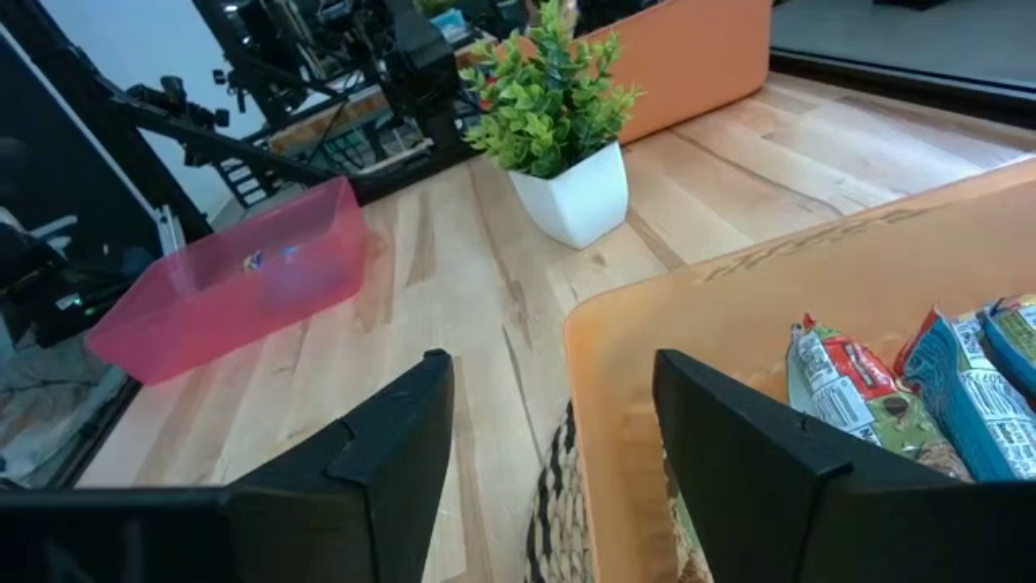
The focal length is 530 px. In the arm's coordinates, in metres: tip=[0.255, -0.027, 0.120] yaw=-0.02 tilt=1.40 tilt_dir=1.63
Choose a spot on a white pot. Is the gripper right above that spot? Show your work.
White pot: at (577, 203)
Going straight down, the gripper lands: below the image
Gap right in the image ≈ -0.001 m
Gap up in the image ≈ 0.278 m
Image right, in the arm's axes = (cos(yaw), sin(yaw)) = (cos(-0.02), sin(-0.02)) = (1.000, -0.020)
Image up, in the arm's axes = (-sin(yaw), cos(yaw)) = (0.020, 1.000)
Move = gap right * image right + gap up * image up = -0.001 * (1.000, -0.020) + 0.278 * (0.020, 1.000) = (0.005, 0.278) m
Target = tip + move = (0.255, -0.027) + (0.005, 0.278) = (0.260, 0.251) m
Distance to move = sqrt(0.005^2 + 0.278^2) = 0.278 m
Lined up (within 0.02 m)? 0.278 >= 0.02, so no
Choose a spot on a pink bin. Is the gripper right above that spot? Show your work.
Pink bin: at (253, 277)
Going straight down, the gripper lands: below the image
Gap right in the image ≈ -0.293 m
Gap up in the image ≈ 0.320 m
Image right, in the arm's axes = (cos(yaw), sin(yaw)) = (cos(-0.02), sin(-0.02)) = (1.000, -0.020)
Image up, in the arm's axes = (-sin(yaw), cos(yaw)) = (0.020, 1.000)
Move = gap right * image right + gap up * image up = -0.293 * (1.000, -0.020) + 0.320 * (0.020, 1.000) = (-0.287, 0.326) m
Target = tip + move = (0.255, -0.027) + (-0.287, 0.326) = (-0.032, 0.299) m
Distance to move = sqrt((-0.287)^2 + 0.326^2) = 0.434 m
Lined up (within 0.02 m)? 0.434 >= 0.02, so no
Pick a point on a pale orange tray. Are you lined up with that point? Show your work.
Pale orange tray: at (933, 250)
Going straight down, the gripper lands: below the image
Gap right in the image ≈ 0.137 m
Gap up in the image ≈ 0.108 m
Image right, in the arm's axes = (cos(yaw), sin(yaw)) = (cos(-0.02), sin(-0.02)) = (1.000, -0.020)
Image up, in the arm's axes = (-sin(yaw), cos(yaw)) = (0.020, 1.000)
Move = gap right * image right + gap up * image up = 0.137 * (1.000, -0.020) + 0.108 * (0.020, 1.000) = (0.139, 0.105) m
Target = tip + move = (0.255, -0.027) + (0.139, 0.105) = (0.394, 0.078) m
Distance to move = sqrt(0.139^2 + 0.105^2) = 0.174 m
Lined up (within 0.02 m)? 0.174 >= 0.02, so no
